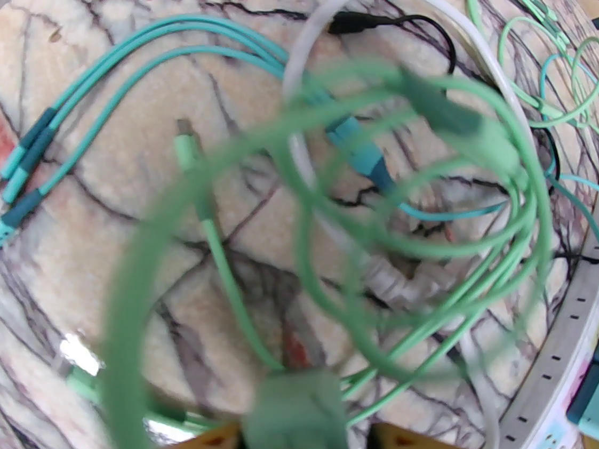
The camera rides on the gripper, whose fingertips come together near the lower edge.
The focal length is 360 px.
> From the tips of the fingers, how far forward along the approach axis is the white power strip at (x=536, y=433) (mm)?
around 23 mm
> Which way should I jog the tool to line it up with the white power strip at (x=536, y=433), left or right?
right
